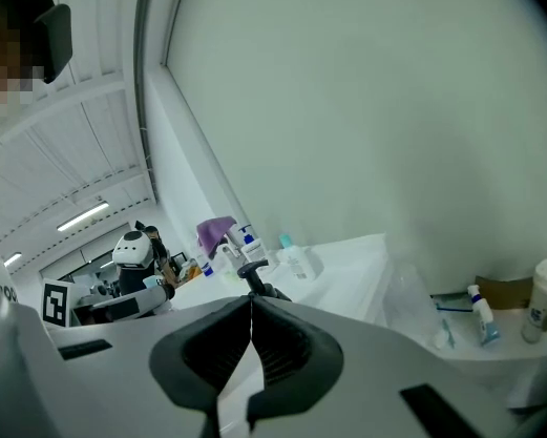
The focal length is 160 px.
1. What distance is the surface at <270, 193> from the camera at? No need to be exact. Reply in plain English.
The depth is 31 inches.
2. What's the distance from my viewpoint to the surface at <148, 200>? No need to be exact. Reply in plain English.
About 147 inches.
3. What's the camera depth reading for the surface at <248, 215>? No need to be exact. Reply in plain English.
Looks like 40 inches.
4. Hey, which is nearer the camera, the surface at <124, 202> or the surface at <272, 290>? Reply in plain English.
The surface at <272, 290>, I think.
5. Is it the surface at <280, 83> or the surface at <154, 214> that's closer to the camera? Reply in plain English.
That would be the surface at <280, 83>.
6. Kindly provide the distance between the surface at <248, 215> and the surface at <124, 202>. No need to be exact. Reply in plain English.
I'd say 167 inches.
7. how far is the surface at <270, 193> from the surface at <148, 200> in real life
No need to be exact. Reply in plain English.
That's roughly 183 inches.
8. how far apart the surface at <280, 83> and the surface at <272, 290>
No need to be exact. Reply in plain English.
Close to 25 inches.
